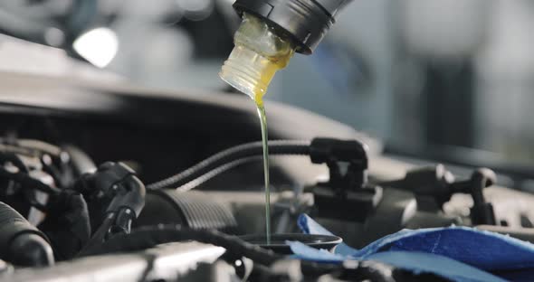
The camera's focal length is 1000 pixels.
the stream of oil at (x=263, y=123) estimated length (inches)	5.1
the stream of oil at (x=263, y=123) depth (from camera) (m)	0.755
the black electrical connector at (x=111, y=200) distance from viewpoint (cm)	77.3
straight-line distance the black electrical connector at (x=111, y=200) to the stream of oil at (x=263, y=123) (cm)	13.4
